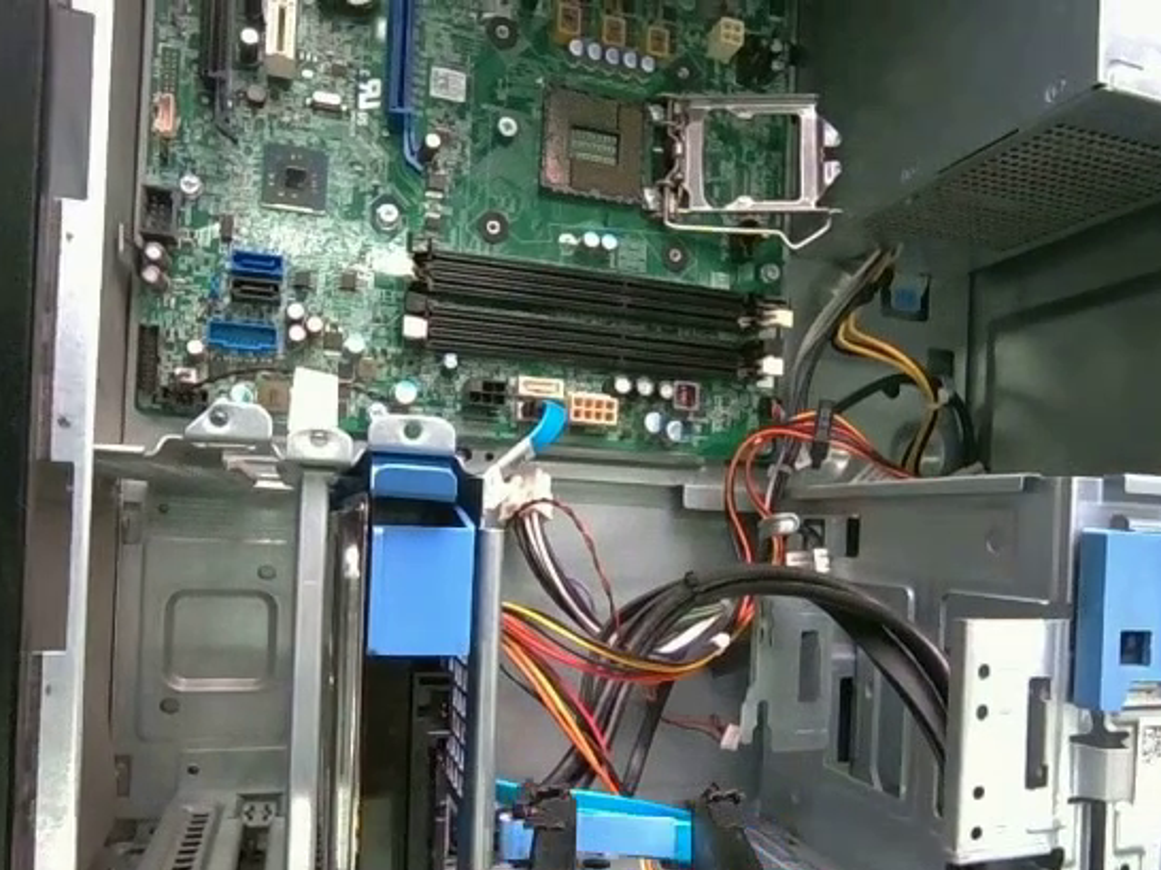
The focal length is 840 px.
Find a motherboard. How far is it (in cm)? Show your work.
Pixel: (398, 196)
Edge pixels: (137, 228), (777, 228)
Size in the image = 777 - 137 = 640 px
True size ≈ 24.1 cm
Distance from the camera = focal length · true size / size in the image = 840 · 24.1 / 640 = 31.6 cm
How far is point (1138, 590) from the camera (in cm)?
21.3
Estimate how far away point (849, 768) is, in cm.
31.8
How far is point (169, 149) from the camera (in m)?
0.285
